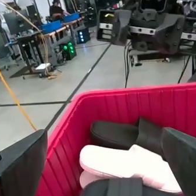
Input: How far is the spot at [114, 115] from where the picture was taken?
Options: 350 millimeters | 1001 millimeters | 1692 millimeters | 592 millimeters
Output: 592 millimeters
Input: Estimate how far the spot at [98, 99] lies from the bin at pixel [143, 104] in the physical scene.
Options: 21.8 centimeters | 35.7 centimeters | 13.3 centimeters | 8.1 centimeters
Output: 13.3 centimeters
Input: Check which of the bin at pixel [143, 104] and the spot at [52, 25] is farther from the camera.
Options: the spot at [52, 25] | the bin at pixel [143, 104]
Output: the spot at [52, 25]
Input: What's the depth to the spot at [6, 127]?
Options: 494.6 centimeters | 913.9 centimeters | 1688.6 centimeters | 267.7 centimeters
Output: 267.7 centimeters
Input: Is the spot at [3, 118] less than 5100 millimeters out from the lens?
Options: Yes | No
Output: Yes
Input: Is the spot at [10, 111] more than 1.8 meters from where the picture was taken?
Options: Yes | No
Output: Yes
